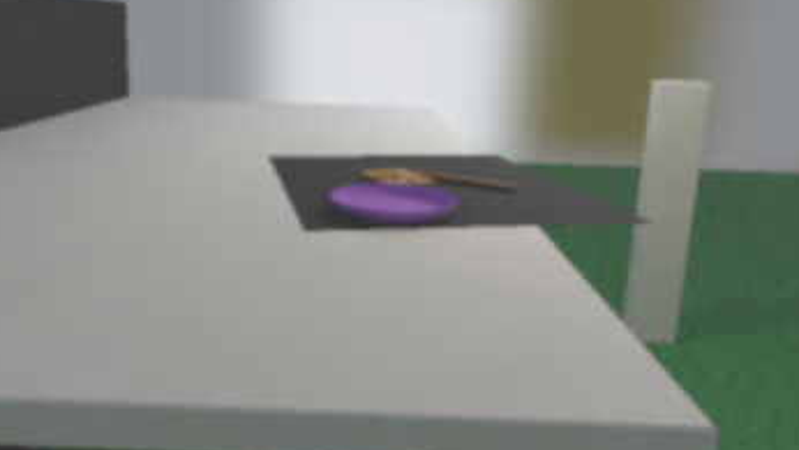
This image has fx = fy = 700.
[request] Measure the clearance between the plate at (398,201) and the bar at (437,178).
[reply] ~11 cm
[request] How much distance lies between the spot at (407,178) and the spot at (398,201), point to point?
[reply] ~11 cm
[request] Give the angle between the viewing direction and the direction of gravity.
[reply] ~75 degrees
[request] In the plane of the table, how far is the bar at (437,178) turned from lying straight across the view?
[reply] ~27 degrees
